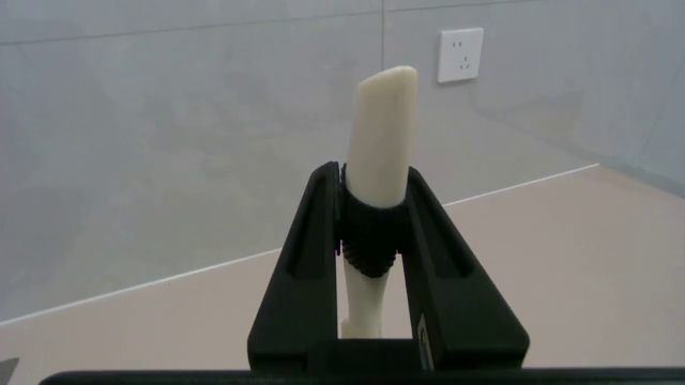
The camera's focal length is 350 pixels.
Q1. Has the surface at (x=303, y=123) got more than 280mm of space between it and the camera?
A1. Yes

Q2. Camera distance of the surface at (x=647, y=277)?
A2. Approximately 610mm

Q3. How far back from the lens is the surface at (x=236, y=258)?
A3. Approximately 648mm

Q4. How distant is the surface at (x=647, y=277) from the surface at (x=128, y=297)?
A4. Approximately 894mm

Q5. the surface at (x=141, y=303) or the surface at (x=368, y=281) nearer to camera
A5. The surface at (x=368, y=281)

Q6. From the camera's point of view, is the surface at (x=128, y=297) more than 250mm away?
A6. Yes

